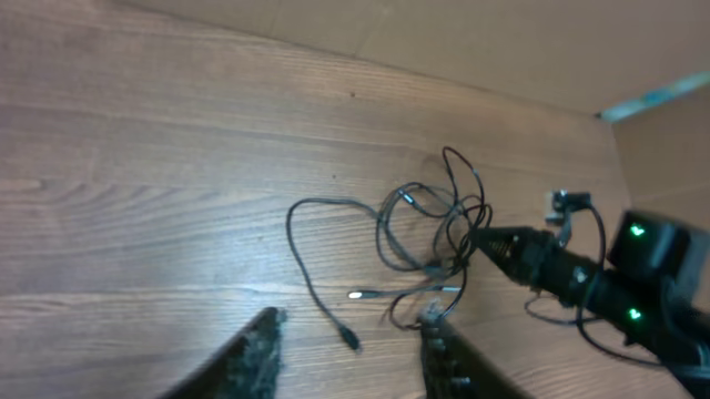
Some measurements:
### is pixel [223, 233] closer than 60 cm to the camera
yes

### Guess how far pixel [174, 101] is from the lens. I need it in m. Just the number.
0.477

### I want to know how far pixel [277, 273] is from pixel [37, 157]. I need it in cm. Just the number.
30.1

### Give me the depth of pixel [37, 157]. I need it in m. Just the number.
0.397

